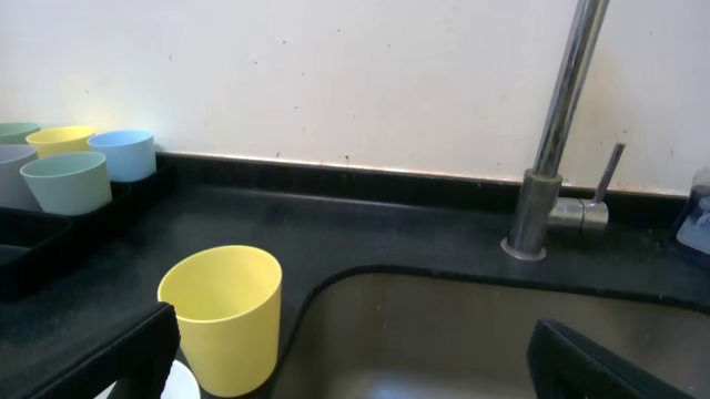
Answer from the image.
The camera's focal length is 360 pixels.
Of the two, the chrome faucet at (x=555, y=132) and the pale wall at (x=333, y=78), which one is farther back?
Options: the pale wall | the chrome faucet
Answer: the pale wall
Of the two, point (x=636, y=181) and point (x=263, y=330), which one is farther back?
Options: point (x=636, y=181) | point (x=263, y=330)
Answer: point (x=636, y=181)
Of the two, point (x=472, y=177) and point (x=313, y=251), which one is farther back?
Options: point (x=313, y=251) | point (x=472, y=177)
Answer: point (x=472, y=177)
Of the two, point (x=275, y=200) and point (x=545, y=325), which one is farther back?
Options: point (x=275, y=200) | point (x=545, y=325)
Answer: point (x=275, y=200)
Please tell me the depth of point (x=521, y=37) as seen from the camera.
Options: 405 millimetres | 242 millimetres | 144 millimetres | 86 millimetres
Answer: 405 millimetres
